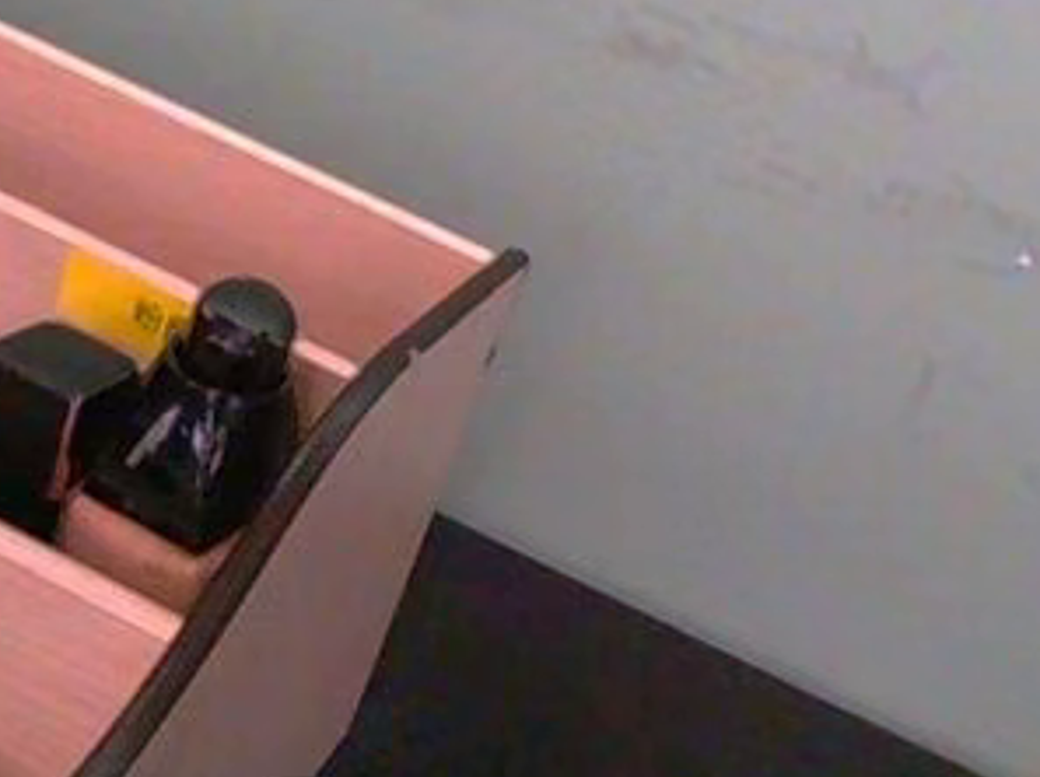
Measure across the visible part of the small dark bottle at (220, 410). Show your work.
Actual size ≈ 4.2 cm
Edge pixels: (151, 525), (287, 301)
Size in pixels = √((287 - 151)² + (525 - 301)²) = 262 px
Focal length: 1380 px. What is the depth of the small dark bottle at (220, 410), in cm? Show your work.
Distance from the camera = focal length × actual size / size in pixels = 1380 × 4.2 / 262 = 22.1 cm
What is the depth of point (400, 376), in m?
0.23
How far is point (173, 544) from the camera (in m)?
0.22
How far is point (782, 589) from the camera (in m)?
0.44
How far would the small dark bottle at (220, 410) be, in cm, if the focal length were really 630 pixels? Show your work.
Distance from the camera = focal length × actual size / size in pixels = 630 × 4.2 / 262 = 10.1 cm
